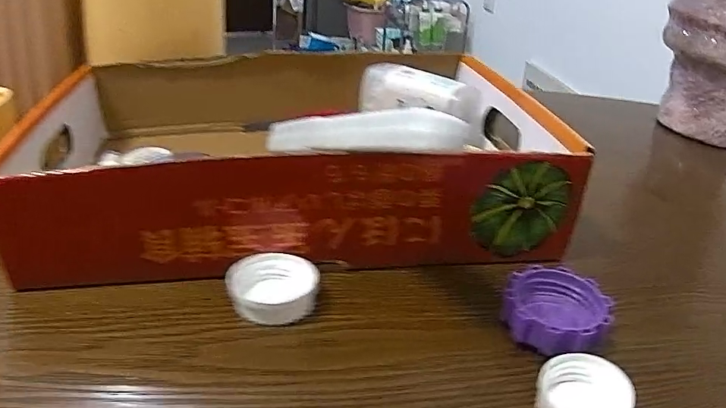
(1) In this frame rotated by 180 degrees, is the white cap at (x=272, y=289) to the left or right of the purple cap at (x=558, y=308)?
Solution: right
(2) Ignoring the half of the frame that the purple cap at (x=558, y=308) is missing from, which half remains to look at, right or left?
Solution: right
